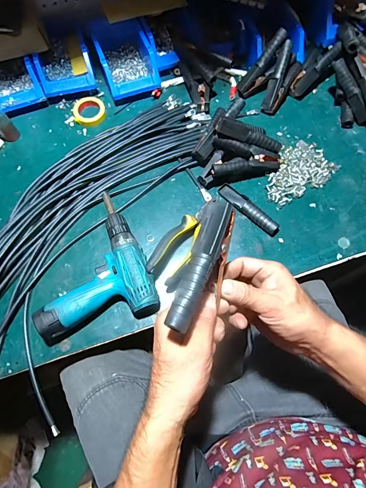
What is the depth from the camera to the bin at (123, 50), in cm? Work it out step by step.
Edges: (104, 22), (131, 97)
True size parallel to the image plane ≈ 18.4 cm
Size in the image = √((131 − 104)² + (97 − 22)²) = 80 px
Focal length ≈ 290 px
Depth = focal length × true size ÷ size in the image = 290 × 18.4 ÷ 80 = 66.7 cm
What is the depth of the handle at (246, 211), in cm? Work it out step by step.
Edges: (221, 186), (277, 233)
True size parallel to the image plane ≈ 14.2 cm
Size in the image = √((277 − 221)² + (233 − 186)²) = 73 px
Depth = focal length × true size ÷ size in the image = 290 × 14.2 ÷ 73 = 56.4 cm
